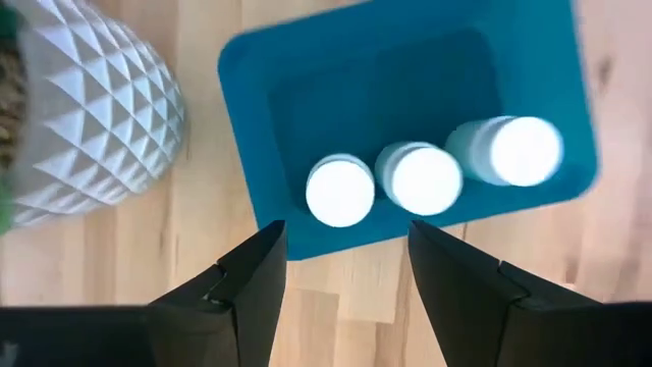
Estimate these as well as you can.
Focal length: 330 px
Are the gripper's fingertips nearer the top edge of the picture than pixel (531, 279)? Yes.
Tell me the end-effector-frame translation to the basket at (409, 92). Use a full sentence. The hand-frame displacement from the fingertips to the basket at (409, 92) is 5.0 cm right, 3.2 cm up and 14.9 cm forward.
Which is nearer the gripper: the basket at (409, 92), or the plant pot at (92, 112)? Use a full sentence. Of the basket at (409, 92) and the plant pot at (92, 112), the one closer to the gripper's fingertips is the plant pot.
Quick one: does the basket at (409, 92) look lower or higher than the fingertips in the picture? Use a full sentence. In the picture, the basket at (409, 92) appears higher than the fingertips.
